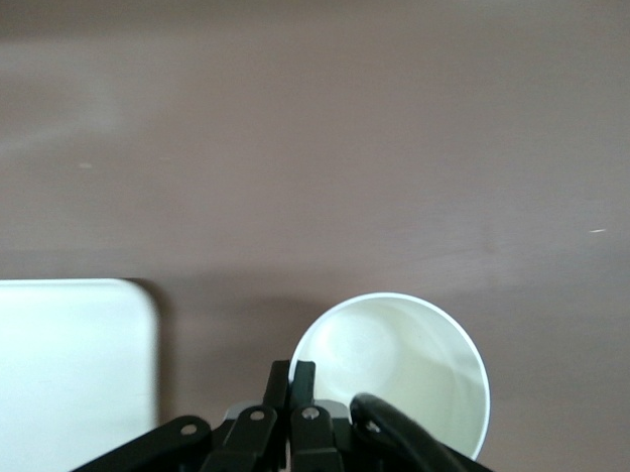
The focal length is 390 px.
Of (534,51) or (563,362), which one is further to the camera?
(534,51)

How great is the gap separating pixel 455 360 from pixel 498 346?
0.107 metres

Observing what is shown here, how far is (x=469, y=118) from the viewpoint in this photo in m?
0.286

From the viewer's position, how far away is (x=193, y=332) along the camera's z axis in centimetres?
28.6

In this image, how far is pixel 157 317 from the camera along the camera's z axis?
289mm

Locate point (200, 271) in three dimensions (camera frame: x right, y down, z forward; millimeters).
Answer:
(-85, 27, 290)

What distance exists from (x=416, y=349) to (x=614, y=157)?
0.211 meters

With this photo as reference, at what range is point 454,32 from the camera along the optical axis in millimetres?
294

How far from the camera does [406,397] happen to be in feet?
0.677

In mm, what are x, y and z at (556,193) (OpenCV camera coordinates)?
(173, -31, 275)

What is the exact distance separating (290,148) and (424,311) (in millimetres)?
168

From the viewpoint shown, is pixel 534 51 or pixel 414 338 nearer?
pixel 414 338

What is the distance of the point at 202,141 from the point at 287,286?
12.9 centimetres

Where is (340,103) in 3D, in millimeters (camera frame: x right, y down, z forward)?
(19, -100, 295)

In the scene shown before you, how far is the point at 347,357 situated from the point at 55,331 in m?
0.222

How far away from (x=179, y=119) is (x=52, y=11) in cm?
14.7

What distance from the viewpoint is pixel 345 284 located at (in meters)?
0.281

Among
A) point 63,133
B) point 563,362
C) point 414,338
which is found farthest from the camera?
point 63,133

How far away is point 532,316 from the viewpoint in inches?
10.56

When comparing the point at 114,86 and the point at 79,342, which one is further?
the point at 114,86

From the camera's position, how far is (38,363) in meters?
0.287

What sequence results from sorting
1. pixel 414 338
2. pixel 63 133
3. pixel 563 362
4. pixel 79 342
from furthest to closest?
1. pixel 63 133
2. pixel 79 342
3. pixel 563 362
4. pixel 414 338

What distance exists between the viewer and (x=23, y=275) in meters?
0.300
